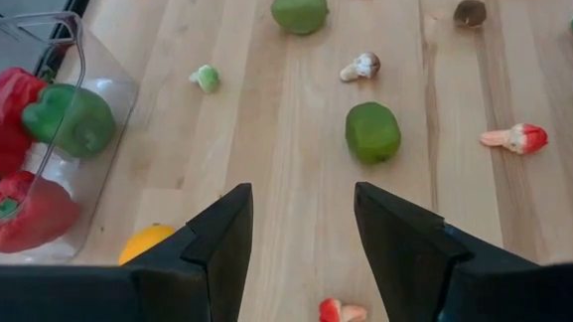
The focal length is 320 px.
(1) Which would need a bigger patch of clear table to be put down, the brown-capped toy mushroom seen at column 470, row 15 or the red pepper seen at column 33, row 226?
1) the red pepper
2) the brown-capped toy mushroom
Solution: 1
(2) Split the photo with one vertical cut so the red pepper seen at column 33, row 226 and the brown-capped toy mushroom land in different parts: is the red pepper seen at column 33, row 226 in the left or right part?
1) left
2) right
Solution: 1
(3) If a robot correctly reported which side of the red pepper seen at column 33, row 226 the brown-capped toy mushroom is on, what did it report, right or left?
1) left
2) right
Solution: 2
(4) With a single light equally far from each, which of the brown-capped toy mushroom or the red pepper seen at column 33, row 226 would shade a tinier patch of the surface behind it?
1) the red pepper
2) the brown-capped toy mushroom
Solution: 2
